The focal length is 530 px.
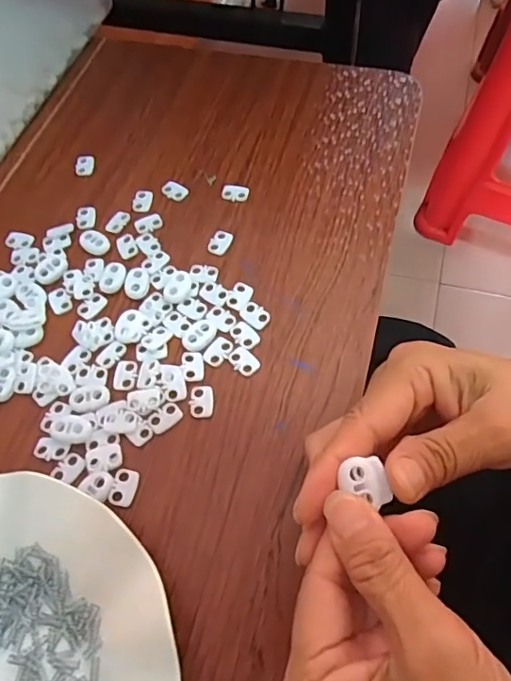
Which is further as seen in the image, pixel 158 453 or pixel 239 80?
pixel 239 80

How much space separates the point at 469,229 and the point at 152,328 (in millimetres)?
851

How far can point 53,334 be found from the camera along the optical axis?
1.071 ft

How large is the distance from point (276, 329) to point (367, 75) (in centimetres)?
25.0

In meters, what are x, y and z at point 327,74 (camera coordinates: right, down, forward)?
(0.060, -0.220, 0.435)

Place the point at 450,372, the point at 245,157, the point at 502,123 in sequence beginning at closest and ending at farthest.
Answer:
the point at 450,372
the point at 245,157
the point at 502,123

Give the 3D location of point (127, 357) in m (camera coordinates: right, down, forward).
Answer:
(-0.076, 0.010, 0.314)

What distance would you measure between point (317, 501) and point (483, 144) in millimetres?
815

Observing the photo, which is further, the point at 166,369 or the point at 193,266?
the point at 193,266

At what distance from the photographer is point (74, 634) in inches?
9.35

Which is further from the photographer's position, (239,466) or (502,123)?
(502,123)

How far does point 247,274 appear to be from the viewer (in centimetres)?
34.0

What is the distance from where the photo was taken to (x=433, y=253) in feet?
3.24

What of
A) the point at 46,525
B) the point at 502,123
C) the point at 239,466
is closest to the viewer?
the point at 46,525

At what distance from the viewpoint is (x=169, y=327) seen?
1.057 feet

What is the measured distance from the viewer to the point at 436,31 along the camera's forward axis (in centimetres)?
127.5

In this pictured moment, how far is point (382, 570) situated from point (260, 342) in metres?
0.16

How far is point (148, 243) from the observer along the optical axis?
35.6 centimetres

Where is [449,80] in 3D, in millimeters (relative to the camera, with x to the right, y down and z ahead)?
(489, -656, 1328)

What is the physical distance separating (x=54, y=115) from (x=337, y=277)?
278mm

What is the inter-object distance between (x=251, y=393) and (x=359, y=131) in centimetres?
23.2

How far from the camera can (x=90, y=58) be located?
458mm

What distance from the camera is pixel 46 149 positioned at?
41.6 cm
